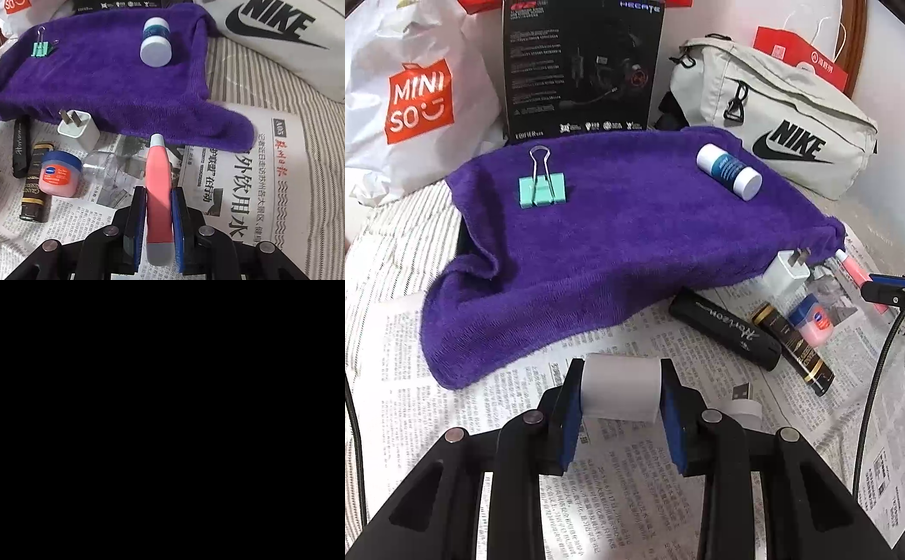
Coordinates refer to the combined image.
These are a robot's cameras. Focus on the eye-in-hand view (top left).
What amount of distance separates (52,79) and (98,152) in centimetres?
14.4

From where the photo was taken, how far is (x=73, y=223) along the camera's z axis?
0.439ft

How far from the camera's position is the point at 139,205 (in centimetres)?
9.3

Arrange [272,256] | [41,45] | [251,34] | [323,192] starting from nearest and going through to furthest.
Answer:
[272,256] → [323,192] → [251,34] → [41,45]

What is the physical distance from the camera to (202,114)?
146mm

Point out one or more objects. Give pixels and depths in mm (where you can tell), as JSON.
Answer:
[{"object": "white wall charger", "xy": [78, 128], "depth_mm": 152}, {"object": "black case", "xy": [21, 147], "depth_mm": 160}, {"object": "clear plastic bottle", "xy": [110, 169]}, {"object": "pink tube", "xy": [159, 181], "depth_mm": 120}, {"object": "dark gold-trimmed tube", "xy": [34, 187], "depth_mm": 138}, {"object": "blue lid", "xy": [63, 157], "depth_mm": 144}]

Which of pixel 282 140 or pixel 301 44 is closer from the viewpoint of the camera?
pixel 282 140

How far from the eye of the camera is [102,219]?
13.7cm

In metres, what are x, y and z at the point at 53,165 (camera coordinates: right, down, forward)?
(-0.096, 0.021, 0.139)

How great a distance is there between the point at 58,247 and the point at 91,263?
17mm

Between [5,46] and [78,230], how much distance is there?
517 millimetres

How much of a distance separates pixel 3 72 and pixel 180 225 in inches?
13.88

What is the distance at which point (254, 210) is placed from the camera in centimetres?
13.8

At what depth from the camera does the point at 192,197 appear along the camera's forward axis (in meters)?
0.15

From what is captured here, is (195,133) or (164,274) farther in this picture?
(195,133)

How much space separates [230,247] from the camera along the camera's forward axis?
0.213 ft

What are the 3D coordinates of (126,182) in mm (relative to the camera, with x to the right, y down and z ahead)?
(-37, 34, 156)

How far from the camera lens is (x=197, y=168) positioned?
161 millimetres
